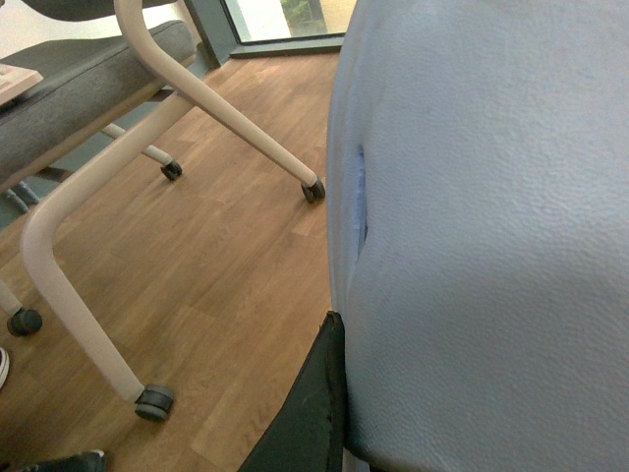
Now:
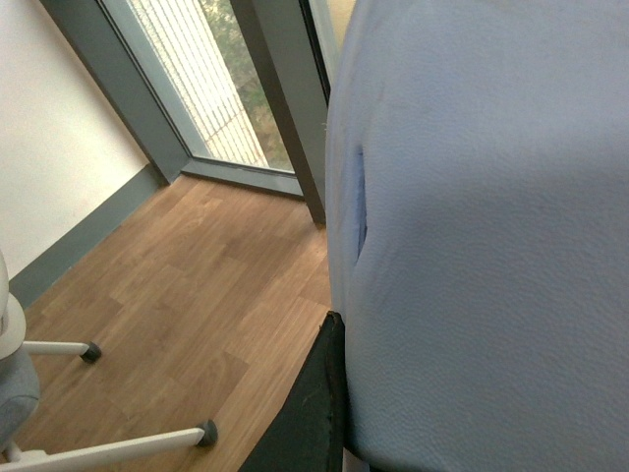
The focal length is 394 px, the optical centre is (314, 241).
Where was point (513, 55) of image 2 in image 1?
moved
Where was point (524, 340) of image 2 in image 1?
moved
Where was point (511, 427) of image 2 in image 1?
moved
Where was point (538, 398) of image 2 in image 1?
moved
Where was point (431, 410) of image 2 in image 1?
moved
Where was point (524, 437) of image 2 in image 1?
moved
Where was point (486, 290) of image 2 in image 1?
moved
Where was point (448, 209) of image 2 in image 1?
moved
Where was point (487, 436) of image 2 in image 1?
moved
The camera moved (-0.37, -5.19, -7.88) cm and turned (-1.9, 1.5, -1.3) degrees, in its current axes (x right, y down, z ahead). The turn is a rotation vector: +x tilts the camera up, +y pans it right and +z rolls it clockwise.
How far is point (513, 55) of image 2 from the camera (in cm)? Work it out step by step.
Same point in image 1: it moved, so can't triangulate
Estimated depth ≈ 6.4 cm
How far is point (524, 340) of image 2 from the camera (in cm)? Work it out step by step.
Same point in image 1: it moved, so can't triangulate
Estimated depth ≈ 5.8 cm
